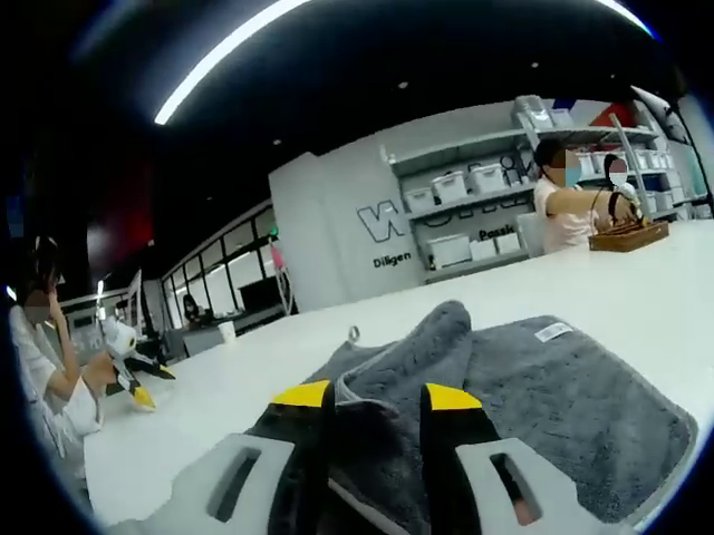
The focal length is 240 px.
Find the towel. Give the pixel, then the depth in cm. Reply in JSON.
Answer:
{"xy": [536, 380], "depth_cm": 16.1}

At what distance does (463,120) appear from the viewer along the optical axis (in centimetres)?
230.8

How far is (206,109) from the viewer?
4.237 feet

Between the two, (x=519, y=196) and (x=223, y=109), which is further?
(x=519, y=196)

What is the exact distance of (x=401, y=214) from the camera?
2.71 m

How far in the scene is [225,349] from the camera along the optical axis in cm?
72.8

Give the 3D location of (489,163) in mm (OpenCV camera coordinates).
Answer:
(1403, -1370, 2304)

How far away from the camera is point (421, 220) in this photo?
263.2 cm

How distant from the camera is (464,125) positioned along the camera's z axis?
231.0 centimetres

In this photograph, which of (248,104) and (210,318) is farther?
(210,318)

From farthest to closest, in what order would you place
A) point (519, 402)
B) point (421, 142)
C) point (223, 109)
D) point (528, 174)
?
point (421, 142) → point (528, 174) → point (223, 109) → point (519, 402)

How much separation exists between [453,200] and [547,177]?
3.514 ft

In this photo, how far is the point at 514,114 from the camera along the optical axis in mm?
1820

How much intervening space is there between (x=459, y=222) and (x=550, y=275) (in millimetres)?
2174

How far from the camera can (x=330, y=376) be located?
0.943 feet

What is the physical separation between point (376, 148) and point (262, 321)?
2.60m

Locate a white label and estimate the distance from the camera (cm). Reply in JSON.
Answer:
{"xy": [552, 330], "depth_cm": 23.4}

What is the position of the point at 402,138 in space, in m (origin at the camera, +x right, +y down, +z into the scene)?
(0.394, -1.761, 2.577)

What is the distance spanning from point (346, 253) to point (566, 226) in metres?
2.44
